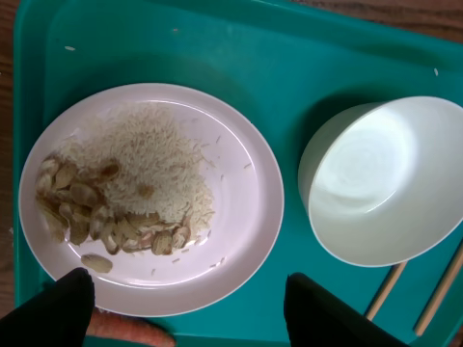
(1) Distance of the teal tray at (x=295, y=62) from the gripper fingertips, in centimeters?
Solution: 17.7 cm
(2) Tell me the distance from the viewpoint to the plate at (x=190, y=282). (in centimeters)
Solution: 26.7 cm
(3) how far r the fingers from the carrot
(in centimeters)
Solution: 20.7 cm
(4) Determine whether the gripper is lined up with the plate at (x=190, y=282) to a tolerance of 5 cm.
Solution: no
